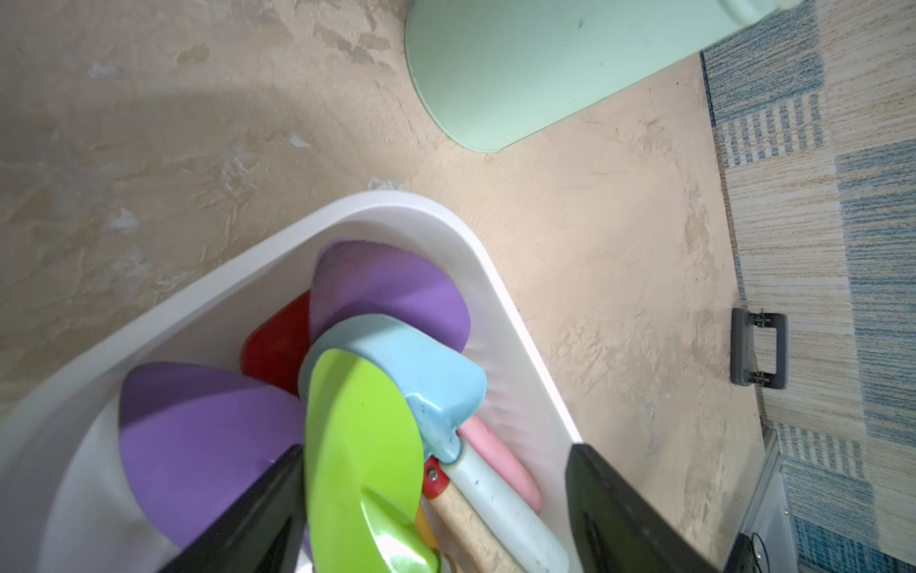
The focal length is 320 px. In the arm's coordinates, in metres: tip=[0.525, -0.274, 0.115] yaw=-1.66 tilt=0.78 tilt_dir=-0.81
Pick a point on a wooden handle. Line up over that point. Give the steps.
Wooden handle: at (488, 554)
Going straight down, the gripper lands at: (350, 394)
Error right in the image ≈ 0.060 m
Error up in the image ≈ -0.075 m
Image right, in the arm's axes = (cos(yaw), sin(yaw)) = (cos(-1.66), sin(-1.66)) = (-0.089, -0.996)
Image up, in the arm's axes = (-sin(yaw), cos(yaw)) = (0.996, -0.089)
Move = error right * image right + error up * image up = 0.060 * (-0.089, -0.996) + (-0.075) * (0.996, -0.089) = (-0.080, -0.053) m
Target = tip + move = (0.525, -0.274) + (-0.080, -0.053) = (0.445, -0.327) m
Length of the move = sqrt((-0.080)^2 + (-0.053)^2) = 0.096 m
Lined up already (within 0.02 m)? 0.096 >= 0.02, so no
